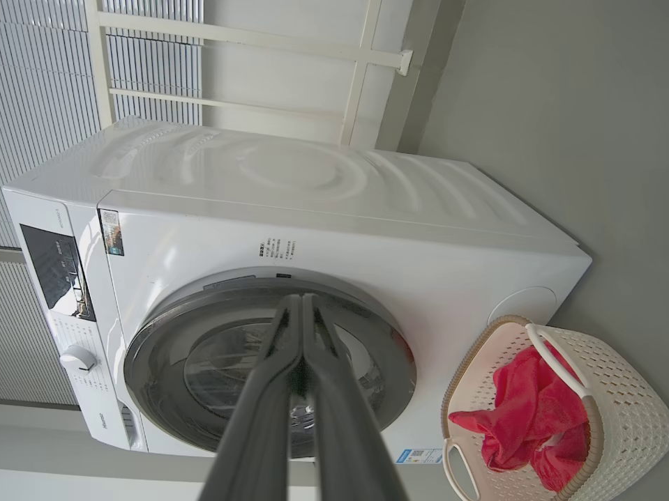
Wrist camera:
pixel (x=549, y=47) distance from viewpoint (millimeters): 636
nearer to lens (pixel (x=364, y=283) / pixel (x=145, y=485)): pixel (x=364, y=283)
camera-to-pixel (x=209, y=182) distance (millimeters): 488
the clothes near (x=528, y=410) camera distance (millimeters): 428
